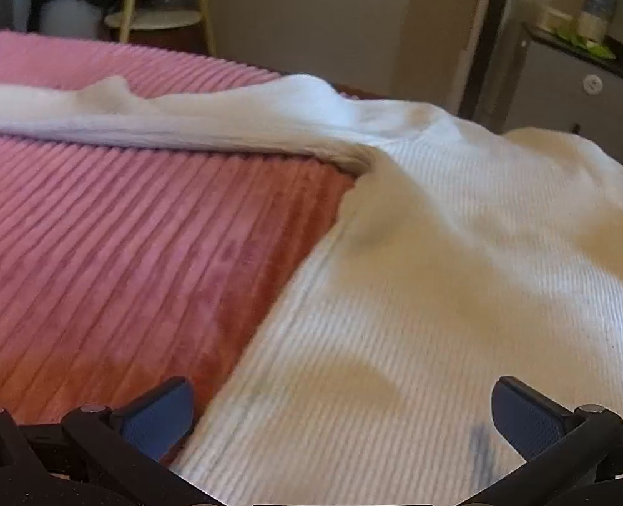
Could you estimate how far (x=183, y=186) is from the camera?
0.289 meters

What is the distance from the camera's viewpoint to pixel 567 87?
1.061 m

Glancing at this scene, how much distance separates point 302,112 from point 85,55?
32.2 cm

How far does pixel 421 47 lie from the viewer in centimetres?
154.6

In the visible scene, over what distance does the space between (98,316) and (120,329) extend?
1.5cm

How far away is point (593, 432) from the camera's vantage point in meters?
0.078

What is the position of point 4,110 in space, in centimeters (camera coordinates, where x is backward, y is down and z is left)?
(-34.7, -13.3, 28.6)

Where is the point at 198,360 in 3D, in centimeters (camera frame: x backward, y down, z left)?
(-19.1, 4.5, 4.8)

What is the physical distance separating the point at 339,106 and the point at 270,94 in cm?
6.0

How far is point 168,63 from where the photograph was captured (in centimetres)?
47.5

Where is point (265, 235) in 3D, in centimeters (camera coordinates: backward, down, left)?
(-25.9, -1.0, 2.6)

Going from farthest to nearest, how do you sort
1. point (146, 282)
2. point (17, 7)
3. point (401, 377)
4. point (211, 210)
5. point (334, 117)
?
1. point (17, 7)
2. point (334, 117)
3. point (211, 210)
4. point (146, 282)
5. point (401, 377)

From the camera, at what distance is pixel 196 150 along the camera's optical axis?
32.6 cm

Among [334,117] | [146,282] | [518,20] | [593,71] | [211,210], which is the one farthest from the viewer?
[518,20]

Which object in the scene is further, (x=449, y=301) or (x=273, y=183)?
(x=273, y=183)

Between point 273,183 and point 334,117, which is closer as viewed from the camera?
point 273,183

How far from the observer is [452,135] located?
15.50 inches

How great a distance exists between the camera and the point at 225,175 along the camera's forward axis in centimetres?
30.6

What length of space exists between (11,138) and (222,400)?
30.7 centimetres

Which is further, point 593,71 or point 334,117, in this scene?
point 593,71

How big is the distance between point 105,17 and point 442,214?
168.2 cm

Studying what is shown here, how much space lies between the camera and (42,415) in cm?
15.8

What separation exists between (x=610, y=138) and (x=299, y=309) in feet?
4.160
